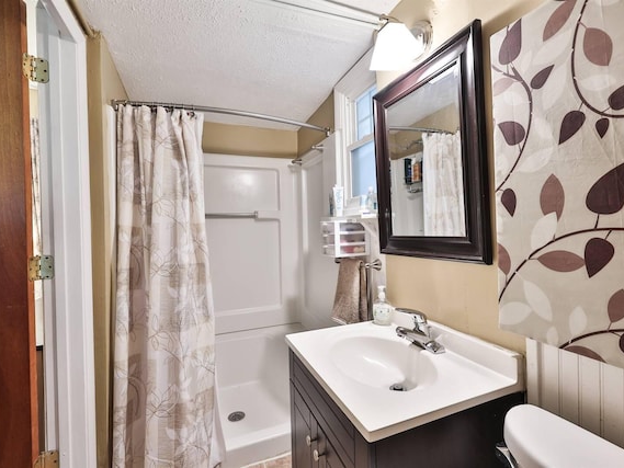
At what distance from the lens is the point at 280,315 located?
8.90ft

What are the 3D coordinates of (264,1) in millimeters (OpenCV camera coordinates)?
(-178, -895, 1204)

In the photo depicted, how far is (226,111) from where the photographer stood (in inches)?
68.7

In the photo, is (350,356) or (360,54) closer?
(350,356)

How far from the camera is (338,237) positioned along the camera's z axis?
5.34ft

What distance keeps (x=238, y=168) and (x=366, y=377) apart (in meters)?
2.01

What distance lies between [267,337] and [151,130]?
5.69ft

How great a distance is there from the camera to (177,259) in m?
1.62

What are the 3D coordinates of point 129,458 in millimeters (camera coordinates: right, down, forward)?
(-893, 1110, 1580)

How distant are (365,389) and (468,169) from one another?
2.36ft

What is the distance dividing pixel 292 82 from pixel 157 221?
1.11 metres

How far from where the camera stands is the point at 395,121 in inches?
50.6

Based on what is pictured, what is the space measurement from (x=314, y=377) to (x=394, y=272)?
605 mm

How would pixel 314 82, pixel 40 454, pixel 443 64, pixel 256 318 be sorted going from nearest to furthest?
pixel 443 64
pixel 40 454
pixel 314 82
pixel 256 318

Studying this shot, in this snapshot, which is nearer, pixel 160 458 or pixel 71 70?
pixel 71 70

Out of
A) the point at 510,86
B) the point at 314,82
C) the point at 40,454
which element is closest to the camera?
the point at 510,86

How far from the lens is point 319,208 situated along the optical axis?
2398mm

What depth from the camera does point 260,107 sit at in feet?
7.39

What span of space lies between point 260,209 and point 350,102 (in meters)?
1.23

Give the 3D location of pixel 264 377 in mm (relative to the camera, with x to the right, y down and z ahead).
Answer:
(-372, 1157, 2518)

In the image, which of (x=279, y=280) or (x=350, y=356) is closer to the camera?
(x=350, y=356)

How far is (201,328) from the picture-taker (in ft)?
5.50

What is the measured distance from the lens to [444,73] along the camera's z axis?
1.03 m
